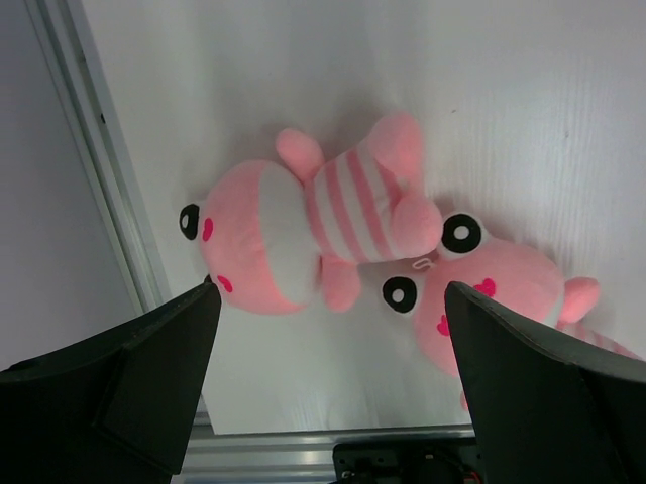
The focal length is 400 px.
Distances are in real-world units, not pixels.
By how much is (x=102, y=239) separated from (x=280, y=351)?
216 mm

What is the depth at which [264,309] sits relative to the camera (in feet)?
0.930

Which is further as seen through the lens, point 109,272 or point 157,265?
point 109,272

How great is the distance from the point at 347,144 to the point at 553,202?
16.9 cm

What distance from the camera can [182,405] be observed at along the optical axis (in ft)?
0.373

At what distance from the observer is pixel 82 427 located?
0.069 meters

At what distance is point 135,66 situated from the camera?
30.7 centimetres

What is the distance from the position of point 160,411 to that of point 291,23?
0.276 m

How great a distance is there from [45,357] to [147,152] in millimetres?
287

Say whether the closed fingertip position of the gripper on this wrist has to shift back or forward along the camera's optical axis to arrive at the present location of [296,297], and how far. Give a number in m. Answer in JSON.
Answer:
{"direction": "forward", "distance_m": 0.129}

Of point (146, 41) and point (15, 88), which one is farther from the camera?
point (15, 88)

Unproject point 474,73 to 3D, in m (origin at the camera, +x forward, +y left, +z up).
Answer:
(0.285, -0.107, 0.123)

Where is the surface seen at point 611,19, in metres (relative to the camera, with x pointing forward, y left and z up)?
(0.265, -0.192, 0.152)

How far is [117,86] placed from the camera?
313 mm

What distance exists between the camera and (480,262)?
0.904 ft

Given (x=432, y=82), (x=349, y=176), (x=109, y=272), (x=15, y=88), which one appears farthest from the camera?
(x=109, y=272)

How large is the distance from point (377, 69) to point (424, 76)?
0.035m

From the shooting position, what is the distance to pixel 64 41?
0.326 m

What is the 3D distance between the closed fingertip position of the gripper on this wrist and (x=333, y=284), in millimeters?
124

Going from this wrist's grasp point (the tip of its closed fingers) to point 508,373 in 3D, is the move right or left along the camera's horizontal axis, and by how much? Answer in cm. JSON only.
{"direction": "right", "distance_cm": 4.3}

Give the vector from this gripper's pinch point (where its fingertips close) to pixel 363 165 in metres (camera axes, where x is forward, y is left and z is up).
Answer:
(0.117, -0.023, 0.071)

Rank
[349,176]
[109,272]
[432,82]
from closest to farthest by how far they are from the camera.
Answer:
[349,176] < [432,82] < [109,272]

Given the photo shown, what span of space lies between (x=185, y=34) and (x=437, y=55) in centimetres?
18.9

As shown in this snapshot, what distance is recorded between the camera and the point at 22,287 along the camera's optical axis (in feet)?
1.028

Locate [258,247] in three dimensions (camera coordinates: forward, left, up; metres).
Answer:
(0.260, 0.046, -0.003)

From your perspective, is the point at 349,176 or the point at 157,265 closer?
the point at 349,176

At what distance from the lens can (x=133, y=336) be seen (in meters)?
0.093
